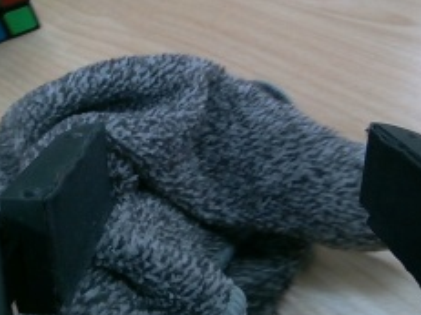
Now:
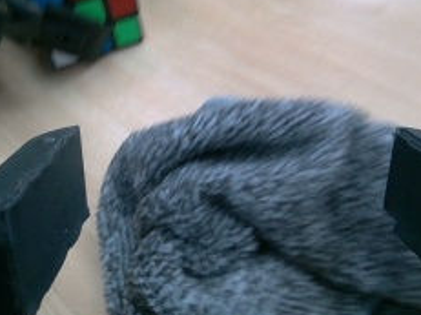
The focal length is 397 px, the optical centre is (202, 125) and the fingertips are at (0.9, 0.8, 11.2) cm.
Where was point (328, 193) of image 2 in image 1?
[196, 138]
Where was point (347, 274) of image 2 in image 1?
[213, 210]
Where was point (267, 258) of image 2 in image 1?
[146, 195]
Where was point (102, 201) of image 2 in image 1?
out of view
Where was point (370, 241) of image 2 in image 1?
[229, 179]
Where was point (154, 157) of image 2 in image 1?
[30, 115]
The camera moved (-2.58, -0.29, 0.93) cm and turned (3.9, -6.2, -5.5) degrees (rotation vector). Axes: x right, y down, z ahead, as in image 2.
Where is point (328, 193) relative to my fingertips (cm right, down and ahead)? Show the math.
In image 1: (196, 138)
Lens distortion: small
Corrected for the turn = (196, 138) rotated by (-3.9, 6.2, 5.5) degrees = (237, 167)
Shift in x = 237 - 328 = -91 px
Pixels from centre = 237 - 202 = 35 px
Depth = (focal length * move right - pixels from centre * move ahead) / shift = (397 * (-2.58) - 35 * 0.93) / (-91) = (-1024.26 - 32.55) / (-91) = -1056.81 / (-91) = 11.6 cm
Right of the camera = (x - centre x) * depth / focal length = (328 - 202) * 11.6 / 397 = 3.7 cm
Down from the camera = (y - centre y) * depth / focal length = (193 - 125) * 11.6 / 397 = 2.0 cm
Offset = (right, down, depth) - fingertips = (3.7, 2.0, 11.6) - (0.9, 0.8, 11.2) = (2.8, 1.2, 0.4) cm
Between the fingers? maybe
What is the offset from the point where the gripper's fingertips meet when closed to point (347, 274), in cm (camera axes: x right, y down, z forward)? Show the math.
In image 1: (213, 210)
Lens distortion: small
Corrected for the turn = (213, 210) rotated by (-3.9, 6.2, 5.5) degrees = (247, 242)
Shift in x = 247 - 347 = -100 px
Pixels from centre = 247 - 202 = 45 px
Depth = (focal length * move right - pixels from centre * move ahead) / shift = (397 * (-2.58) - 45 * 0.93) / (-100) = (-1024.26 - 41.85) / (-100) = -1066.11 / (-100) = 10.7 cm
Right of the camera = (x - centre x) * depth / focal length = (347 - 202) * 10.7 / 397 = 3.9 cm
Down from the camera = (y - centre y) * depth / focal length = (274 - 125) * 10.7 / 397 = 4.0 cm
Offset = (right, down, depth) - fingertips = (3.9, 4.0, 10.7) - (0.9, 0.8, 11.2) = (3.0, 3.2, -0.5) cm
Between the fingers? no
